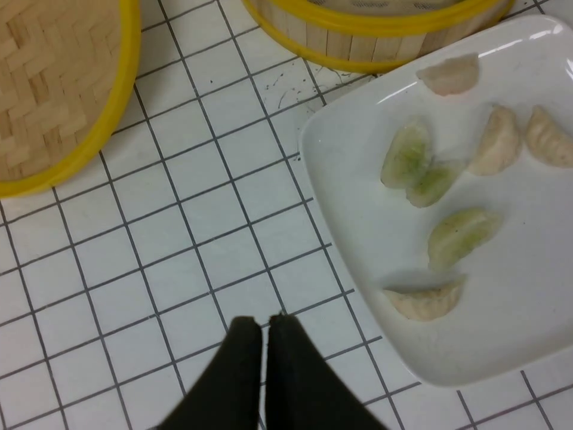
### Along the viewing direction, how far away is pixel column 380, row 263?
415 mm.

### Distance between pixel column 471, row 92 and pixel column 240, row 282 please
237 mm.

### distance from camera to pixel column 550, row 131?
413 mm.

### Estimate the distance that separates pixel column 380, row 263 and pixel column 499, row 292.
87 mm.

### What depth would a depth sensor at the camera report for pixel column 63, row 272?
430 mm.

